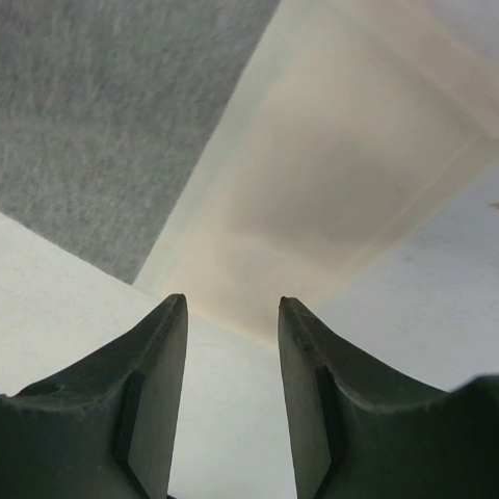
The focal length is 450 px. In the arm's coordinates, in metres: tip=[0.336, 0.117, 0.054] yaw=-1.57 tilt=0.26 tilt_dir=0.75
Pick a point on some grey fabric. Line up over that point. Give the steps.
Grey fabric: at (49, 99)
Where the gripper would land: (251, 230)
Error right in the image ≈ -0.073 m
Error up in the image ≈ 0.049 m
Image right, in the arm's axes = (cos(yaw), sin(yaw)) = (cos(-1.57), sin(-1.57)) = (0.001, -1.000)
Image up, in the arm's axes = (-sin(yaw), cos(yaw)) = (1.000, 0.001)
Move = error right × image right + error up × image up = -0.073 × (0.001, -1.000) + 0.049 × (1.000, 0.001) = (0.049, 0.073) m
Target = tip + move = (0.336, 0.117) + (0.049, 0.073) = (0.385, 0.190) m
Distance to move = √(0.049² + 0.073²) = 0.088 m
Lined up already (within 0.02 m)? 0.088 ≥ 0.02, so no
